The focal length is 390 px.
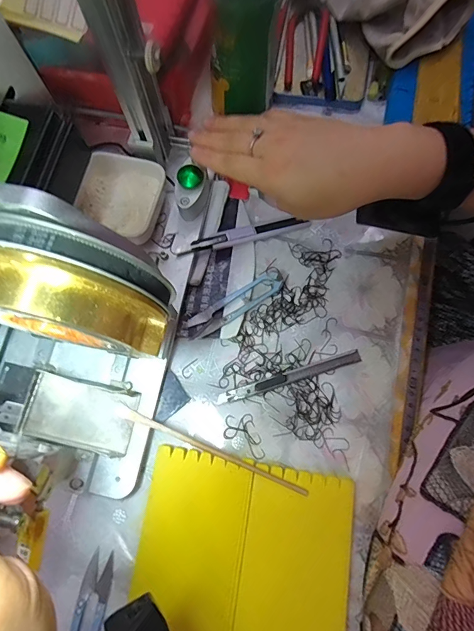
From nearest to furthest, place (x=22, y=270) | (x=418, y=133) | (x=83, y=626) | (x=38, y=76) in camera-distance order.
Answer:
(x=22, y=270) < (x=418, y=133) < (x=83, y=626) < (x=38, y=76)

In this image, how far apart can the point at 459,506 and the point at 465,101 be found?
1.212 feet

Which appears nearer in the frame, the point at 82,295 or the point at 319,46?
the point at 82,295

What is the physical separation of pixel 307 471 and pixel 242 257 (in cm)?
20.0

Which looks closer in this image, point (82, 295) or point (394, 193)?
point (82, 295)

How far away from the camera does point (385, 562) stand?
26.8cm

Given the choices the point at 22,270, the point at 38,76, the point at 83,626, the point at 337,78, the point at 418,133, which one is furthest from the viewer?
the point at 337,78

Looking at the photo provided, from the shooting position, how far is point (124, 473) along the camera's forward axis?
0.31 metres

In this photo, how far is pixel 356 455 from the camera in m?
0.33

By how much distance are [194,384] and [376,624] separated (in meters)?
0.21

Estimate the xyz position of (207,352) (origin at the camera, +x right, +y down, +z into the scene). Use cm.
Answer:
(-2.7, 3.5, 35.8)

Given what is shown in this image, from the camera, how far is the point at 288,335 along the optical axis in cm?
35.8

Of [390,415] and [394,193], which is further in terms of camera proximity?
[390,415]

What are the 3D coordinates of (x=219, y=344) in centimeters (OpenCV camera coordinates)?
(-1.6, 2.7, 36.0)

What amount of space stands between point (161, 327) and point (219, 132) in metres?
0.19

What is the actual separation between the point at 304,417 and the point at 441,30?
0.40 metres

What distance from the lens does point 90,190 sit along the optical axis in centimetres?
36.5

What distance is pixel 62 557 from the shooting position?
0.31m

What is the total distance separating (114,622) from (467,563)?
190mm

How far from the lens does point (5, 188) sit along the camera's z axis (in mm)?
170

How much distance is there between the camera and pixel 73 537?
1.036 feet

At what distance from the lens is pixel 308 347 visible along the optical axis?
35.4 cm

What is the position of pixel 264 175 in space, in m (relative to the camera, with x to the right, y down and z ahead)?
(0.021, -0.108, 0.298)
